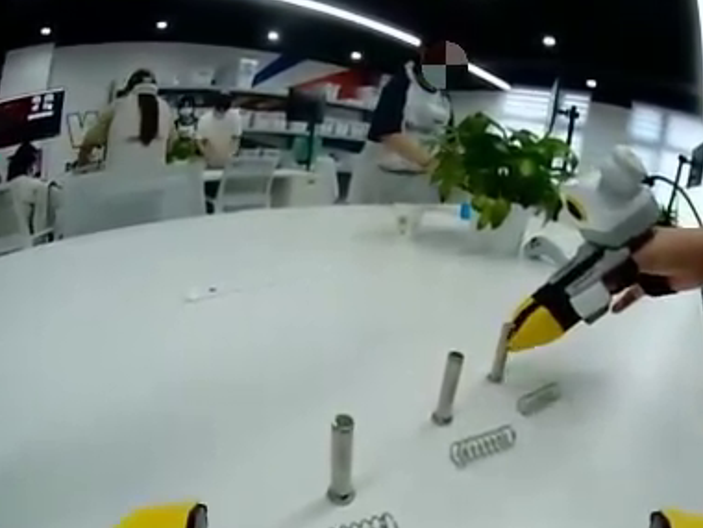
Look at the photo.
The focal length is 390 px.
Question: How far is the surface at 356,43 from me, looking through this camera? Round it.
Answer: 4.9 metres

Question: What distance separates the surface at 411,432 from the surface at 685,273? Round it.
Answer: 0.3 metres

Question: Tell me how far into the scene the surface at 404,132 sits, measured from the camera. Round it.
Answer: 1.5 metres

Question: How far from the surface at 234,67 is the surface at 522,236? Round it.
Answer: 4.7 metres

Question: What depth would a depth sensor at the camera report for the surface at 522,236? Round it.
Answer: 0.9 metres

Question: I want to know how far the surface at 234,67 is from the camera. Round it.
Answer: 4.4 metres

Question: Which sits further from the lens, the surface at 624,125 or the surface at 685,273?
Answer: The surface at 624,125

